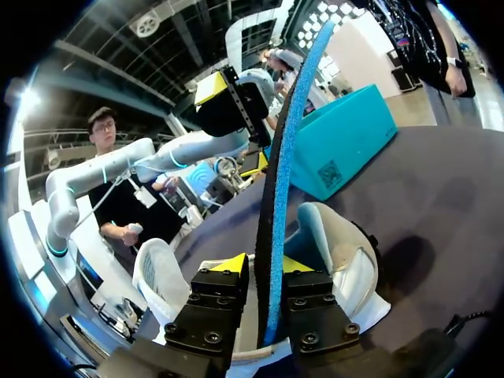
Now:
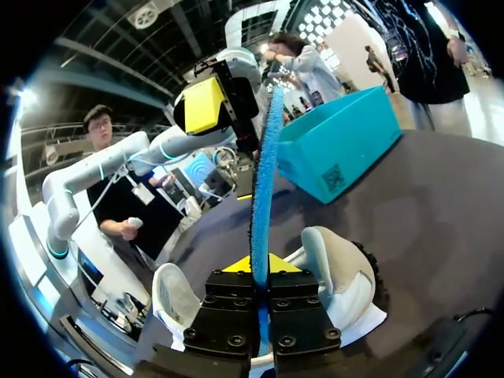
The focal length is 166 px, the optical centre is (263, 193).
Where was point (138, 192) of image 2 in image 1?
[140, 195]
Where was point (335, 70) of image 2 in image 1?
[334, 78]
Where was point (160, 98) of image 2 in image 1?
[162, 107]
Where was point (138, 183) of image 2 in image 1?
[140, 187]
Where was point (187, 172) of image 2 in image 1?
[188, 180]
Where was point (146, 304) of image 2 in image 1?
[145, 310]
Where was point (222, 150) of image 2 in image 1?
[224, 158]
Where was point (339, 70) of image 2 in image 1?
[339, 77]
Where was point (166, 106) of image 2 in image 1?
[168, 115]
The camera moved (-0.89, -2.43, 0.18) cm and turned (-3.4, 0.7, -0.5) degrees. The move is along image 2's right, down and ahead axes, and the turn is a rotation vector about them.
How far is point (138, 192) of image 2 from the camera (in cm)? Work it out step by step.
In image 1: (140, 195)
Lens distortion: too large to triangulate
Depth by eye ~ 70.2 cm
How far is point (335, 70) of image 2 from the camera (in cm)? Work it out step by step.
In image 1: (334, 78)
Lens distortion: too large to triangulate
Depth by eye ~ 463.9 cm
